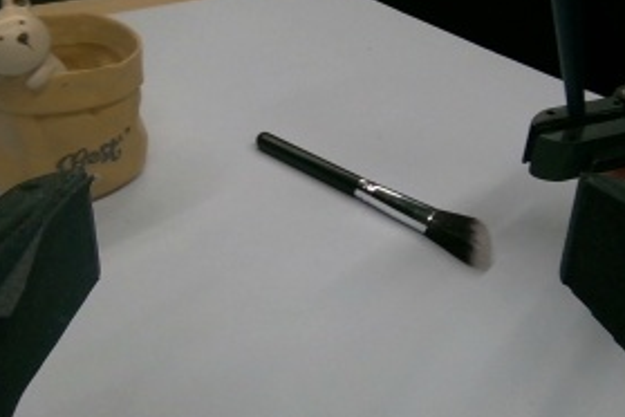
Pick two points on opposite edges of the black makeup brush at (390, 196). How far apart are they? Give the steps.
Actual size ≈ 14.9 cm
Edges: (281, 136), (491, 252)
Size in pixels = √((491 - 281)² + (252 - 136)²) = 240 px
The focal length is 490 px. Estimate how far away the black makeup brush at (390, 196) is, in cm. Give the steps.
Depth = focal length · actual size / size in pixels = 490 · 14.9 / 240 = 30.4 cm
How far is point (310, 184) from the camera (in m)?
0.30
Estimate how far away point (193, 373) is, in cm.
19.1
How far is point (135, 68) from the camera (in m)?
0.24
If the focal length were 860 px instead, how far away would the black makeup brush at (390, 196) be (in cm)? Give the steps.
Depth = focal length · actual size / size in pixels = 860 · 14.9 / 240 = 53.4 cm
